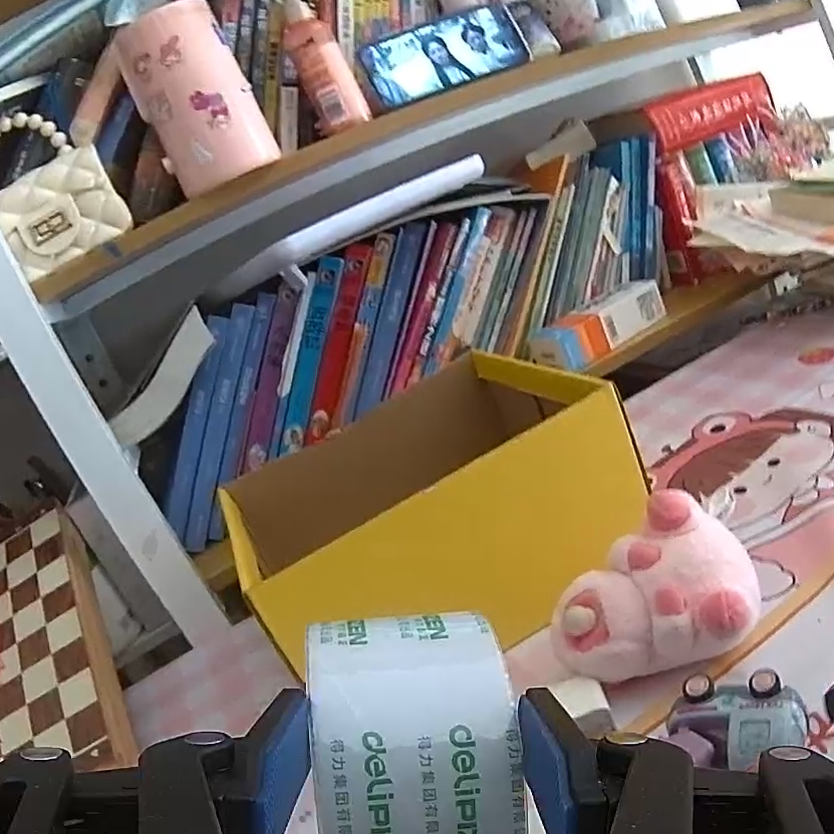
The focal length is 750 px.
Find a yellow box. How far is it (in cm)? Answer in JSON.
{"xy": [487, 486], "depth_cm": 40.7}
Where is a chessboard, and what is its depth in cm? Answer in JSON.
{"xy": [52, 689], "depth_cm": 48.5}
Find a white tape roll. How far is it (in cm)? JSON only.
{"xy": [414, 708], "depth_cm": 14.8}
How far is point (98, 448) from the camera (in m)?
0.549
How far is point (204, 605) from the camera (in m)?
0.616
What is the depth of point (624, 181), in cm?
73.4
